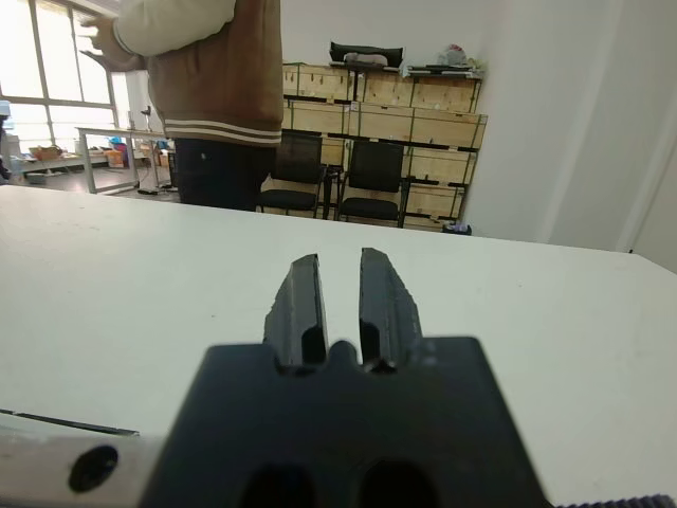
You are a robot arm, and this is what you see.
### Depth of the person @ (x=211, y=95) from the viewer?
0.7 m

### Pixel (x=362, y=196) or pixel (x=624, y=194): which one is farther away from the camera?
Pixel (x=362, y=196)

### More than 1 m between the camera and pixel (x=544, y=147)?
Yes

### How much more depth does pixel (x=435, y=206) have than pixel (x=226, y=97)?
1.9 m

### Between pixel (x=299, y=163) and pixel (x=344, y=234), which is nearer the lens?
Pixel (x=344, y=234)

